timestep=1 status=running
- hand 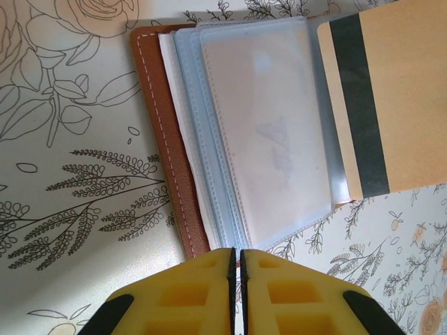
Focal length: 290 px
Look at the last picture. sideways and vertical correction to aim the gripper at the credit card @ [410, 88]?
78 millimeters right and 43 millimeters up
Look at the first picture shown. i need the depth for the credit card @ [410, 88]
~129 millimeters
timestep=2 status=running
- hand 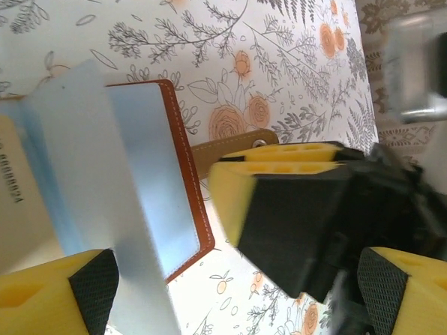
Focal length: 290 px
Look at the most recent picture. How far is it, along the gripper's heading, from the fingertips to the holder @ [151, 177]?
~55 millimeters
